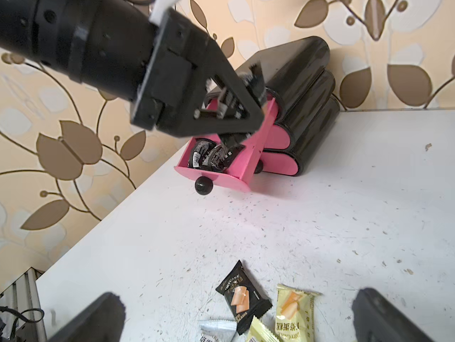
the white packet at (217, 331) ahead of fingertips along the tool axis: 12.8 cm
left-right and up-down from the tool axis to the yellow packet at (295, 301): right: 7.5 cm; down: 17.2 cm
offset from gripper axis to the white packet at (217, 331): left: 2.1 cm; down: 22.4 cm
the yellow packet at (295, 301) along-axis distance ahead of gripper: 13.0 cm
